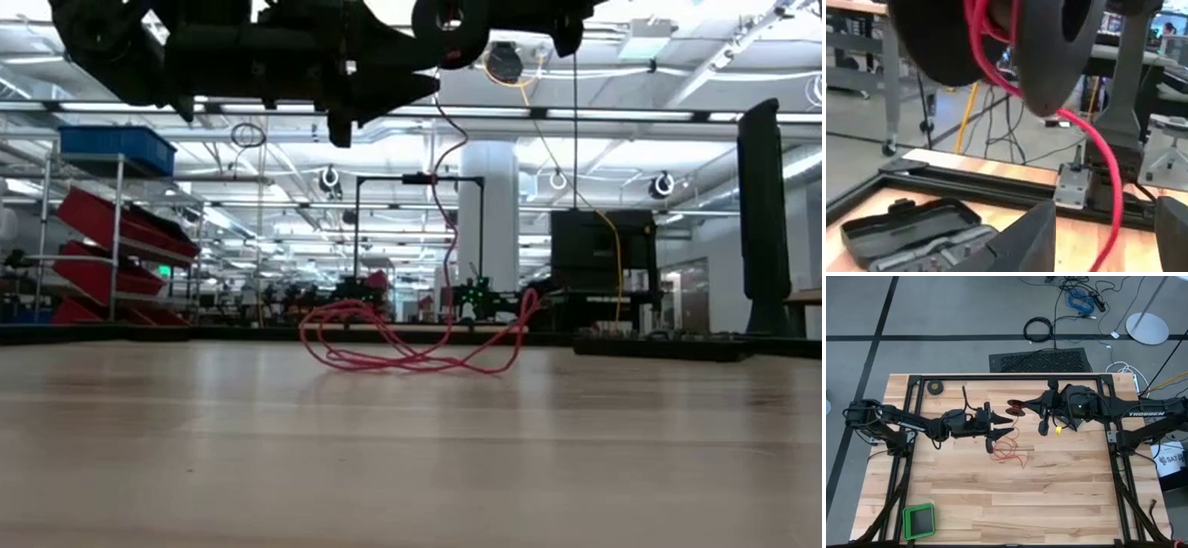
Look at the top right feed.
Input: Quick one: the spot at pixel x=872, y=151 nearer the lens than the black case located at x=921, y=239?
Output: No
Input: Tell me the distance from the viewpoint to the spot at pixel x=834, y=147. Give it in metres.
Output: That's 2.819 m.
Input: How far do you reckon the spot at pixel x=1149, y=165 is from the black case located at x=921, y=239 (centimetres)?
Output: Around 260.8 cm, point to point.
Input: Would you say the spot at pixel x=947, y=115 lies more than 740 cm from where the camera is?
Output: No
